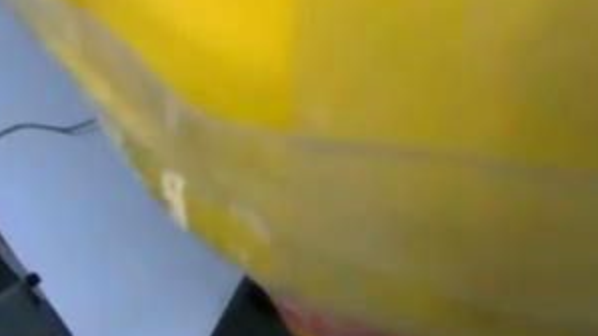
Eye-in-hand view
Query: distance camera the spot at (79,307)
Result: 53.6 inches
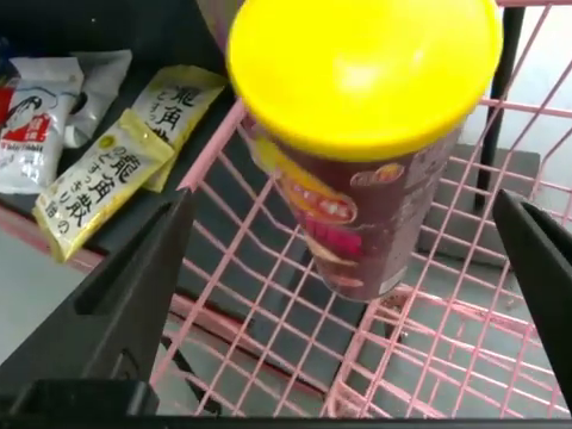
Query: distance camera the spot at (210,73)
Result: 22.2 inches
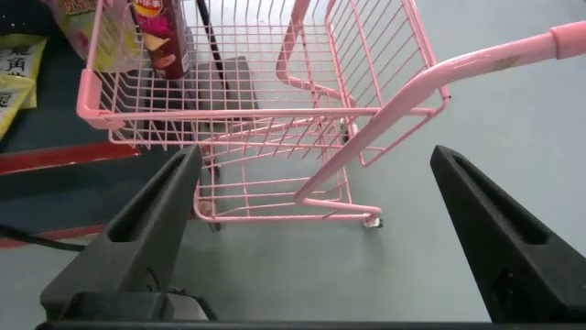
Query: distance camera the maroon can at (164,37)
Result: 17.7 inches
